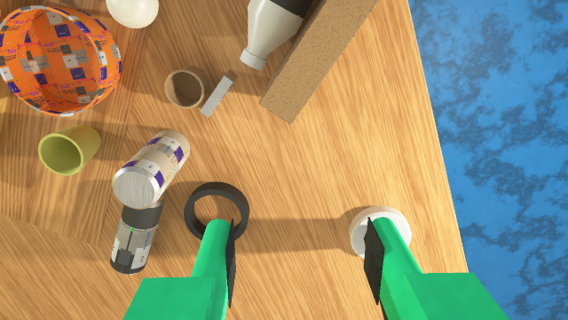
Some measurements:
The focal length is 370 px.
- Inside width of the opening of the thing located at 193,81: 4 cm
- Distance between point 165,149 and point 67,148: 17 cm
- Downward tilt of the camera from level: 67°
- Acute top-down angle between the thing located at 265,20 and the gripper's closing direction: 62°
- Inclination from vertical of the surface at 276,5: 87°
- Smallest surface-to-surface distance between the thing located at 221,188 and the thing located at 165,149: 4 cm
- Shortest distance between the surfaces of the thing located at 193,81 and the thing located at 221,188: 12 cm
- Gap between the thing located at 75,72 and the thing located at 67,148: 2 cm
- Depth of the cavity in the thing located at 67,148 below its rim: 6 cm
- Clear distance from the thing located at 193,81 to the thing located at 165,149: 5 cm
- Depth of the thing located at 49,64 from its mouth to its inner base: 5 cm
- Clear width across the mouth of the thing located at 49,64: 12 cm
